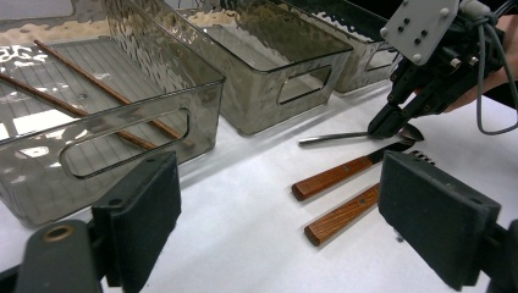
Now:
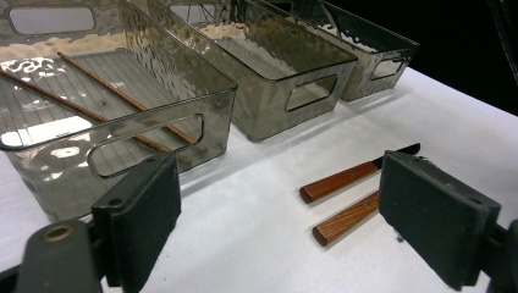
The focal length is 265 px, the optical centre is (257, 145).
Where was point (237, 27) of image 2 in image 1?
[228, 14]
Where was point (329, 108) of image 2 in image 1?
[322, 100]
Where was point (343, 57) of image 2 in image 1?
[338, 47]
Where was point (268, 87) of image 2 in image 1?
[258, 78]
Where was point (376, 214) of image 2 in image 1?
[371, 212]
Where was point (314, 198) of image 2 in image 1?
[307, 195]
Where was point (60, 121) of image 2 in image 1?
[36, 115]
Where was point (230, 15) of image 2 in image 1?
[220, 1]
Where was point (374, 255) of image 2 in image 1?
[368, 255]
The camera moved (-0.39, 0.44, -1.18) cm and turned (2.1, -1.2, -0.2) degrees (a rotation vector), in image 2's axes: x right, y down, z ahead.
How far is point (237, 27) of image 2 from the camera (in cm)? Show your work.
Match in image 1: (228, 14)
Lens distortion: small
Without the rotation = (228, 14) rotated by (-2.1, 1.2, 0.2) degrees = (234, 26)
Parallax in x = 234 - 237 = -3 px, too small to triangulate
Estimated depth ≈ 48.4 cm
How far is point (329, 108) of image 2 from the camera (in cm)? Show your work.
Match in image 1: (322, 100)
Lens distortion: small
Without the rotation = (322, 100) rotated by (-2.1, 1.2, 0.2) degrees = (328, 110)
Parallax in y = 110 - 108 = 2 px, too small to triangulate
Estimated depth ≈ 34.8 cm
